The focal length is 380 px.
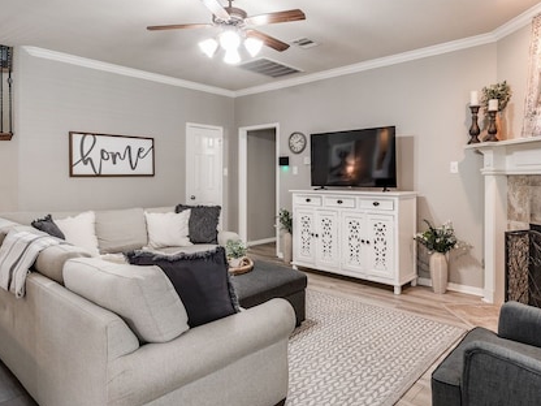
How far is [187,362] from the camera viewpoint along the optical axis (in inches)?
59.9

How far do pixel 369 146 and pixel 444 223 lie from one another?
1.20 m

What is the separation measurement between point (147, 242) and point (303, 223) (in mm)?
1875

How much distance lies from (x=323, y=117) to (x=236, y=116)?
175 cm

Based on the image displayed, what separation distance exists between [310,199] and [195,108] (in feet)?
7.74

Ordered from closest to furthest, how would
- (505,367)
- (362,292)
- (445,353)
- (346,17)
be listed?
(505,367) < (445,353) < (346,17) < (362,292)

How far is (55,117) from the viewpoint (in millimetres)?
4468

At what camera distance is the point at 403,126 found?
439 cm

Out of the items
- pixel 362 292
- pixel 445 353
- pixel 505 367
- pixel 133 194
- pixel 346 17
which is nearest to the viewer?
pixel 505 367

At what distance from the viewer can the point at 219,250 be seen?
1.87 metres

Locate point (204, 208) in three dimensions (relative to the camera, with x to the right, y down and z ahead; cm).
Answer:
(-79, 6, 473)

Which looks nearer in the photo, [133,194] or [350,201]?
[350,201]

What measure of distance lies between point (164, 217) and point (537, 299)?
3861mm

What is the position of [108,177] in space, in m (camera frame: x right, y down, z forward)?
(-2.04, -0.33, 4.92)

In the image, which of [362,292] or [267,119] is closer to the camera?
[362,292]

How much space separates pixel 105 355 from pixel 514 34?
161 inches

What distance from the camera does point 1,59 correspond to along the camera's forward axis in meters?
4.45

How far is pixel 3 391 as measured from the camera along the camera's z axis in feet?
7.61

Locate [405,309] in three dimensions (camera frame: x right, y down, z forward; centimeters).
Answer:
(127, 99, 356)

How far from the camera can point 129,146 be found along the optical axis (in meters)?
5.06

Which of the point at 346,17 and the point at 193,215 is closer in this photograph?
the point at 346,17

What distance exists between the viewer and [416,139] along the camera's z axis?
430 centimetres

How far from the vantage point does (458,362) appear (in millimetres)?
1648
